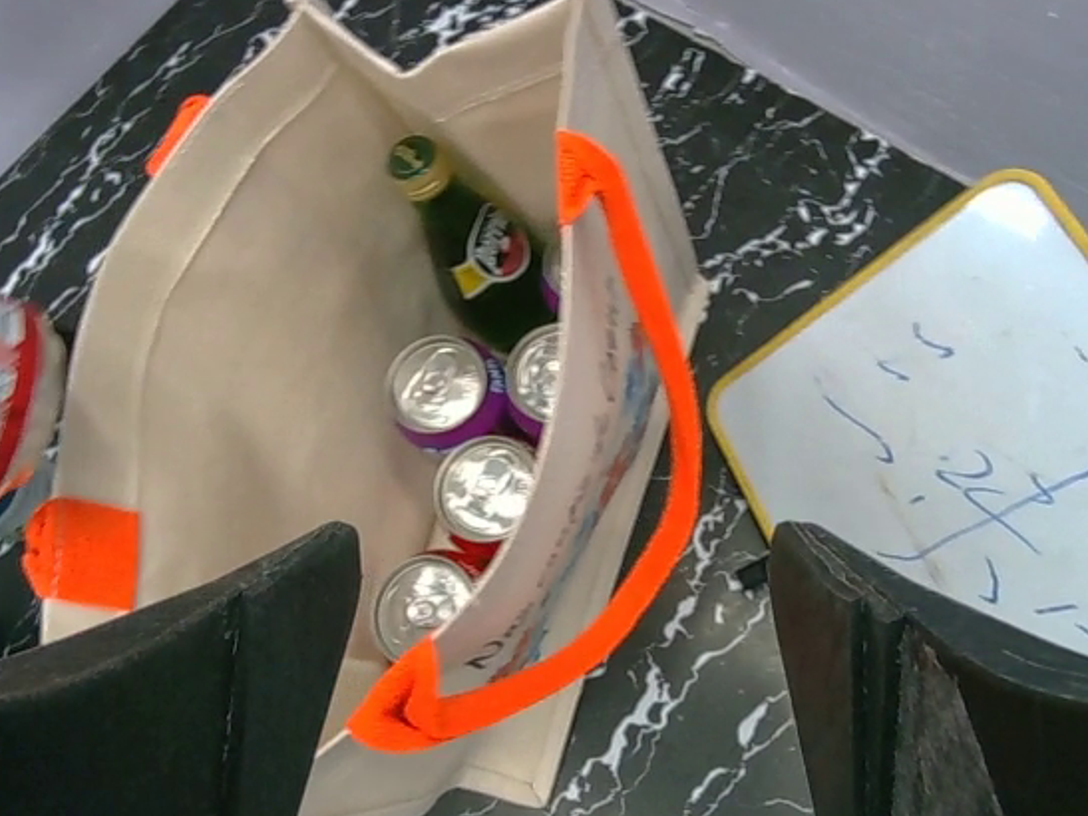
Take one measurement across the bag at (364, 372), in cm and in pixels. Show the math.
Physical size ≈ 25.6 cm
Endpoints: (116, 238), (683, 544)
Size in pixels = √((683 - 116)² + (544 - 238)²) = 644 px
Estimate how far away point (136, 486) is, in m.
0.30
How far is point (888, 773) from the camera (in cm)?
9.5
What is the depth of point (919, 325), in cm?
39.1
